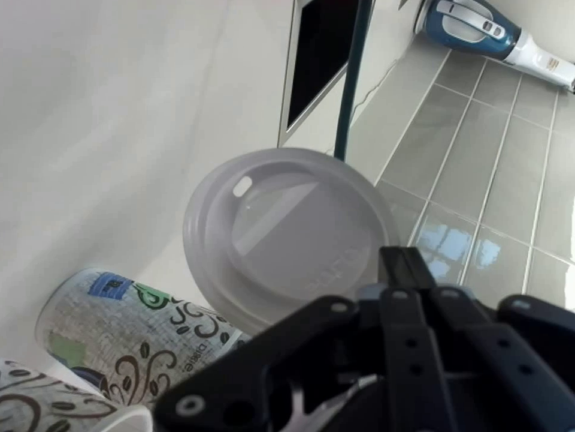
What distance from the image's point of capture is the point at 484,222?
0.767 m

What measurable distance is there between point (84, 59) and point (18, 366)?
0.468ft

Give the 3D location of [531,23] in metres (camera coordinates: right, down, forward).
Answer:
(0.694, -0.548, 1.203)

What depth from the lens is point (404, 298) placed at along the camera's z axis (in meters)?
0.122

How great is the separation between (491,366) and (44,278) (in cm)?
25.8

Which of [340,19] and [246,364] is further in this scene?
[340,19]

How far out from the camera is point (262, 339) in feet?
0.350

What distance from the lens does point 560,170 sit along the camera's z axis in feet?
2.961

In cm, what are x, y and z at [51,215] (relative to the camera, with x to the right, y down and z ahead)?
(-12.8, 0.0, 25.0)

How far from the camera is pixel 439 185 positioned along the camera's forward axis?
2.714 ft

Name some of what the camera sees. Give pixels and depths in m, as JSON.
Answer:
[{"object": "tilted lid", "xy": [292, 240], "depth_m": 0.195}]

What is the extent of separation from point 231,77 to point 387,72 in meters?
0.757

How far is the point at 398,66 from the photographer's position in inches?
45.42

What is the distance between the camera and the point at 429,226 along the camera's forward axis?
748 mm

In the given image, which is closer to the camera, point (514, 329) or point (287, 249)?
point (514, 329)

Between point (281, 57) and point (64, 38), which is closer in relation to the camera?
point (64, 38)

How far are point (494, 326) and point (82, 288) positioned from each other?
25.4 centimetres

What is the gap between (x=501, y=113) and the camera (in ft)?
3.428
